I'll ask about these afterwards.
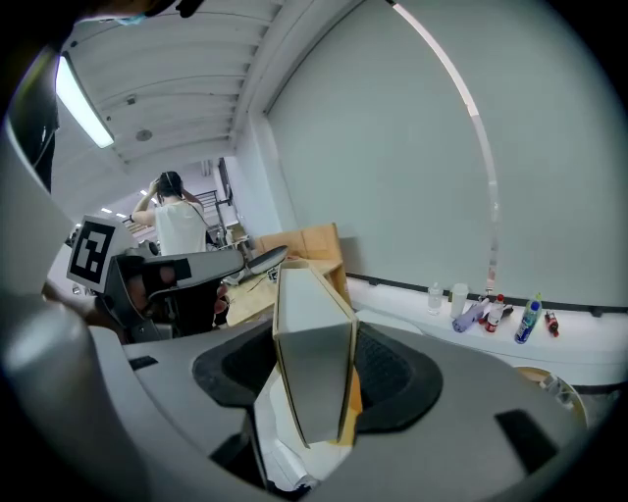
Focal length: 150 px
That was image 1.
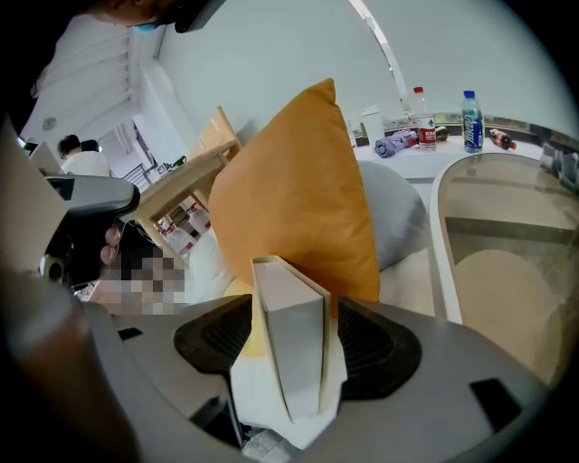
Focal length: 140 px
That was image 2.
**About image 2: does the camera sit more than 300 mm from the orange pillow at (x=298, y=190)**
No.

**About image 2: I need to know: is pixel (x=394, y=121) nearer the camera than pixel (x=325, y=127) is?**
No.

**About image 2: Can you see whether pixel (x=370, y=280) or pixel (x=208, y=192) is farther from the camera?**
Pixel (x=208, y=192).

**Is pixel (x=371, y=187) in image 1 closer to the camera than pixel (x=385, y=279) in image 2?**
No.

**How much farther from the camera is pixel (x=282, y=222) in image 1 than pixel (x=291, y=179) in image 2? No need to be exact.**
1556 mm.

